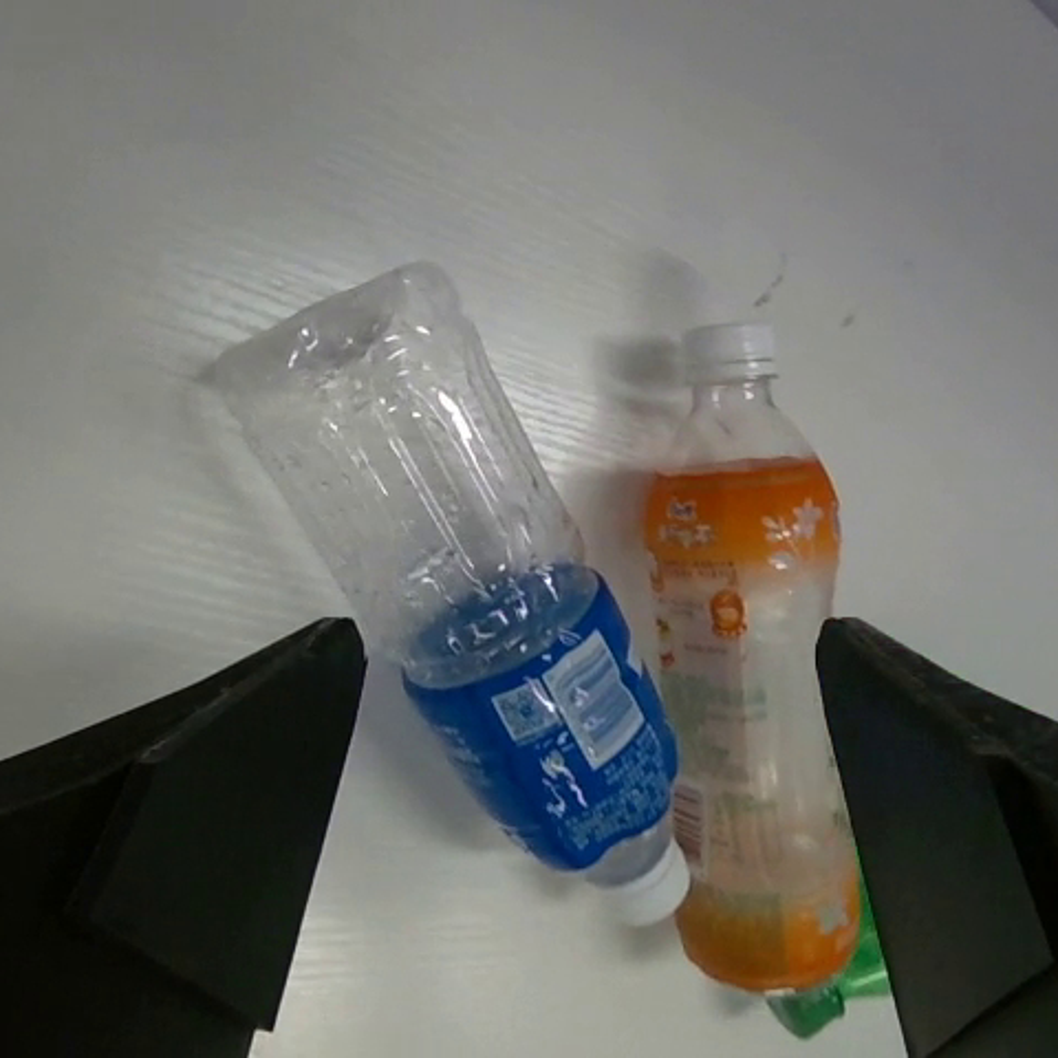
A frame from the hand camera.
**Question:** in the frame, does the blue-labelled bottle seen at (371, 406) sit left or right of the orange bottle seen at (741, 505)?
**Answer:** left

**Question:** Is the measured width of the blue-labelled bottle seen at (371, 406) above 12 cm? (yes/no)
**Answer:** no

